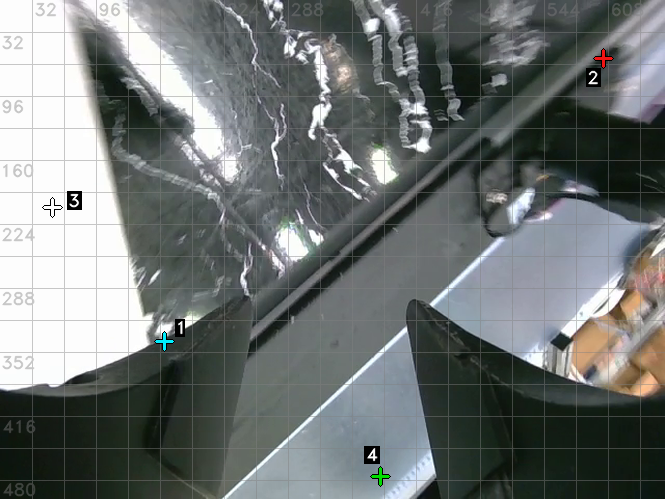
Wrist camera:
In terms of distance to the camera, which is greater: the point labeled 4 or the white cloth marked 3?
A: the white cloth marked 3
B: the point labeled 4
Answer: B
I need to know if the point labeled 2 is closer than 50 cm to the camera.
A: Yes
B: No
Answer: A
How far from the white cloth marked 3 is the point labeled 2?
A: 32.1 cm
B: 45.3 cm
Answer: B
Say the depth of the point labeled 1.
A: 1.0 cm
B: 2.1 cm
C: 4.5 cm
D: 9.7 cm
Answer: D
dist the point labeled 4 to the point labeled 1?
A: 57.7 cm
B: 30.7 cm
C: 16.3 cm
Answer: A
